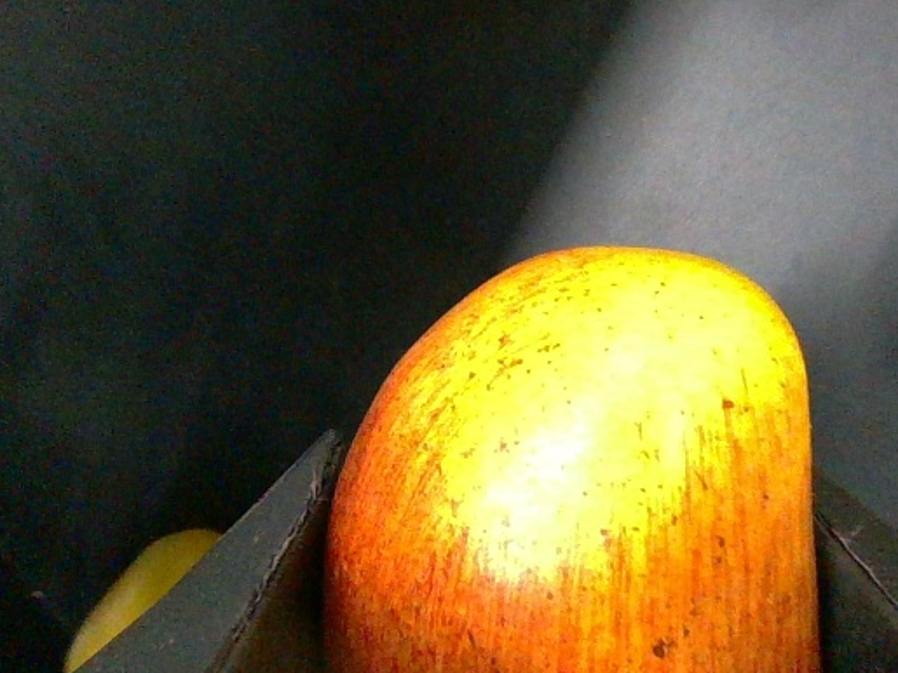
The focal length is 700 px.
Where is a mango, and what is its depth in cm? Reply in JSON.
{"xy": [578, 473], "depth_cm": 6.8}
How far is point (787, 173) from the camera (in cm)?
21.5
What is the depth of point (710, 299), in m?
0.080
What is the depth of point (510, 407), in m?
0.072
